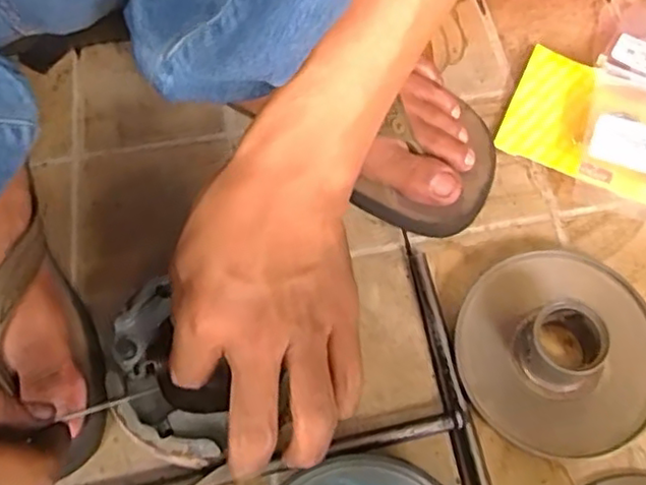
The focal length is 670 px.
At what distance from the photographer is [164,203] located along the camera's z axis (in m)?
0.44

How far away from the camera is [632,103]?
1.413 ft

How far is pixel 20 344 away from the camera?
1.204ft

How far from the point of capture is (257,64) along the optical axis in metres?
0.26

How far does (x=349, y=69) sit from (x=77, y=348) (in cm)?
21.5

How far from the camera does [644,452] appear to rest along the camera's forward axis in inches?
14.38

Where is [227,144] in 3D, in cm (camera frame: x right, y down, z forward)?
(-6.4, -6.6, 45.9)

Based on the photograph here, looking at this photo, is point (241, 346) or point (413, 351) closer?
point (241, 346)

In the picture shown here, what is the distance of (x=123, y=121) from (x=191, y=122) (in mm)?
46

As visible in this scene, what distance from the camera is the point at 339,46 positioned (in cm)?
30.1

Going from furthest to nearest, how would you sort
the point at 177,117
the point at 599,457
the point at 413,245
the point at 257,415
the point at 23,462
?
the point at 177,117
the point at 413,245
the point at 599,457
the point at 257,415
the point at 23,462

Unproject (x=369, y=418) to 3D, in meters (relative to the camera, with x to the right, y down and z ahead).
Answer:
(0.026, 0.097, 0.379)

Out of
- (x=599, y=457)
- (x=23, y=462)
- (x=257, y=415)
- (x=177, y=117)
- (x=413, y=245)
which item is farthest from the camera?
(x=177, y=117)

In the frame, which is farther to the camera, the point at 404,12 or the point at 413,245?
the point at 413,245

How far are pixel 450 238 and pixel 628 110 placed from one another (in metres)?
0.15

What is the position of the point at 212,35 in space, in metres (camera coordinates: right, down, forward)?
(-0.049, -0.092, 0.295)

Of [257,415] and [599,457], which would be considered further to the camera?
[599,457]

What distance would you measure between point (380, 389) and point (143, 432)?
4.97 inches

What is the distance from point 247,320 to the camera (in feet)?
1.02

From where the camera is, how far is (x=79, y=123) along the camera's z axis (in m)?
0.47

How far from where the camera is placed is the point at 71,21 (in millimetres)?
374

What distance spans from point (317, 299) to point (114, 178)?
19.5cm

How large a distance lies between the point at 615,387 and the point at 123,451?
0.902 ft
